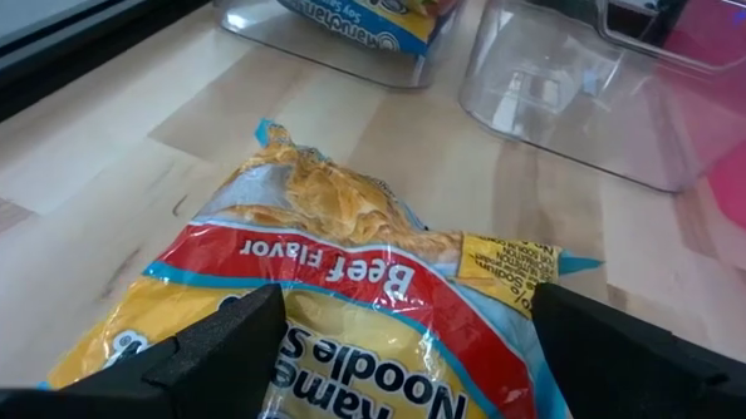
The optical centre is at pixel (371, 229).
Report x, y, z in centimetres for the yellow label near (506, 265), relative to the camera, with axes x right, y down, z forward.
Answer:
(3.8, 1.0, 11.6)
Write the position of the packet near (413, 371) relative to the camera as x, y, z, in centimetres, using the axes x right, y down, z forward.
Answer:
(1.0, 3.4, 9.7)
